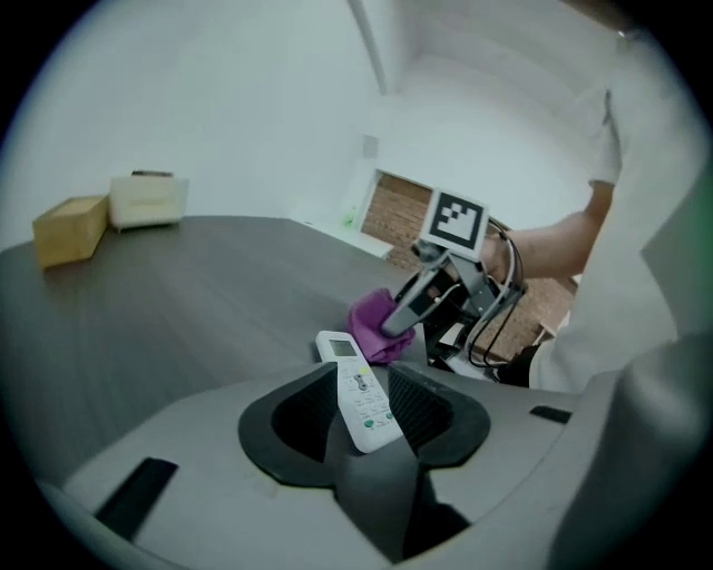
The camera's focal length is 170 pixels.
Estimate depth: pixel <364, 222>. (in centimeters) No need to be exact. 173 cm.
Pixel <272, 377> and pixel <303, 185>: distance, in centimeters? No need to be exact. 108 cm.
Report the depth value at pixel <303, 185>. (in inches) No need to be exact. 35 in.
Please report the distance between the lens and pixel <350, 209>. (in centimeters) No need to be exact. 154 cm.
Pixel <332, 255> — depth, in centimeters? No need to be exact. 56 cm.
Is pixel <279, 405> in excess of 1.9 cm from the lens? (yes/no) Yes.
